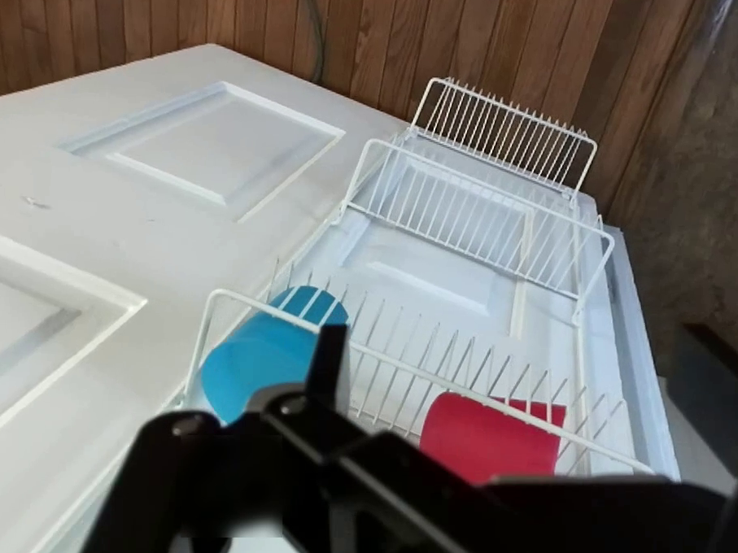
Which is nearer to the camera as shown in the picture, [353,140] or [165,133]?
[165,133]

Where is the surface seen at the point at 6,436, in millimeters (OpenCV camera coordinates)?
(-220, 97, 375)

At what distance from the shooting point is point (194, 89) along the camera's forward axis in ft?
3.04

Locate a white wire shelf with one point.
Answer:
(430,376)

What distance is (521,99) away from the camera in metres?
1.06

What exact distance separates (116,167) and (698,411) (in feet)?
2.17

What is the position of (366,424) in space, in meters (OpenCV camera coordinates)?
(-0.001, 0.113, 0.455)

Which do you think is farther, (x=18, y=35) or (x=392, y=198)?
(x=18, y=35)

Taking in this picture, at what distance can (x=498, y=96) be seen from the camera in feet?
3.48

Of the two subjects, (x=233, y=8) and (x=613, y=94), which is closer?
(x=613, y=94)

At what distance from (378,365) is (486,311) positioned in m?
0.18

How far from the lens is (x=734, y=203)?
105.6 cm

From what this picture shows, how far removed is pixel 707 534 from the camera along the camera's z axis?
0.267 ft

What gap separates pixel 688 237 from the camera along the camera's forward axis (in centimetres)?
110.7

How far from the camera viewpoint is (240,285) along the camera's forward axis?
557 millimetres

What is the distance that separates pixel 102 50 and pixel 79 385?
3.393 ft

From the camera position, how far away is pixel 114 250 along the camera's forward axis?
55.0 cm

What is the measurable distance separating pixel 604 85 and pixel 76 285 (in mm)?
887
